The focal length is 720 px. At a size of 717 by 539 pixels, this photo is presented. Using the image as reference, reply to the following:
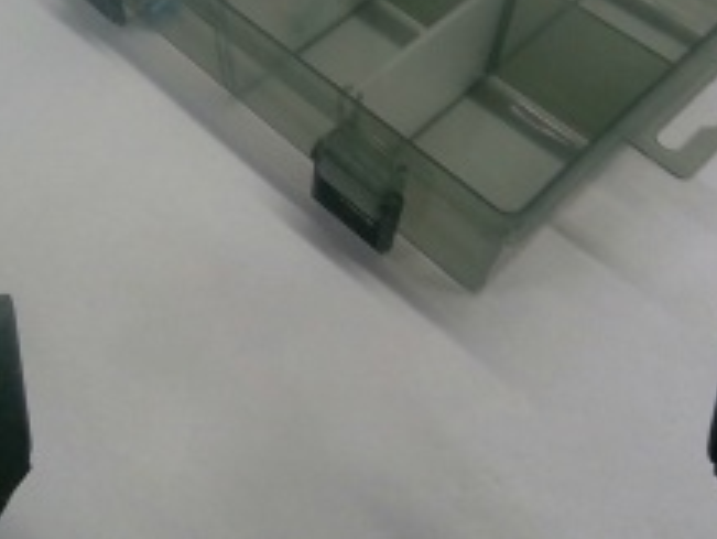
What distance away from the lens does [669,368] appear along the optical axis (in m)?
0.190

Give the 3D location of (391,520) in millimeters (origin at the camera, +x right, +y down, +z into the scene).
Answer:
(7, 59, 168)

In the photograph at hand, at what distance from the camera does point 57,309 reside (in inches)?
7.34

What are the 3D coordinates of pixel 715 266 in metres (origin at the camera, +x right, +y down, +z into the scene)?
(0.097, -0.001, 0.205)

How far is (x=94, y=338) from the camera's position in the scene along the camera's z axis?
0.601 feet

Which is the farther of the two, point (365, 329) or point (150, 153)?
point (150, 153)

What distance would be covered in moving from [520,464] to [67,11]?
201 mm

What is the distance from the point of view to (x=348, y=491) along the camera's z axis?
17.0 centimetres

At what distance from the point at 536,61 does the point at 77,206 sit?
5.46 inches

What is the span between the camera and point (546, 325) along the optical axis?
0.193 meters

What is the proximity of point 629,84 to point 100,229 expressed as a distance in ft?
0.485

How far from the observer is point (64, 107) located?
217 mm

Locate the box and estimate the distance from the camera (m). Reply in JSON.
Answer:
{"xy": [427, 44], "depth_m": 0.183}

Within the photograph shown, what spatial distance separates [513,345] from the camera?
0.190 meters

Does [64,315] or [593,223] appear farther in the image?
[593,223]

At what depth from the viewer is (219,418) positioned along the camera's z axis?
17.6 cm

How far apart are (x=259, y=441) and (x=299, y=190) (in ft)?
0.243
